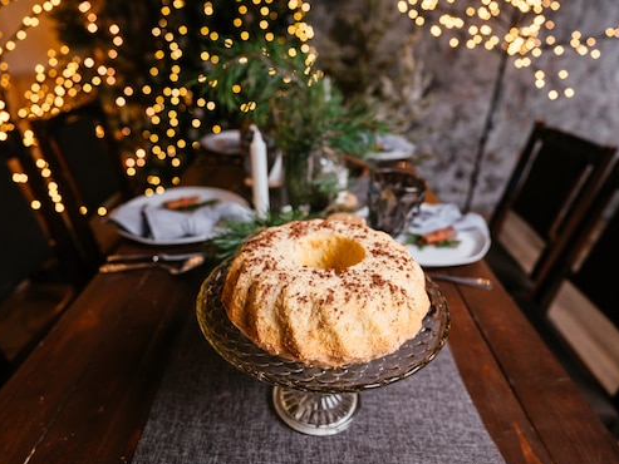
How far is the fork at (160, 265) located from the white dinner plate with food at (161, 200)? 20.7 centimeters.
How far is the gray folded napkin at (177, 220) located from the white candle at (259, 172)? 16.9 centimeters.
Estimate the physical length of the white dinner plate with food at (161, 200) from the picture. 25.3 centimeters.
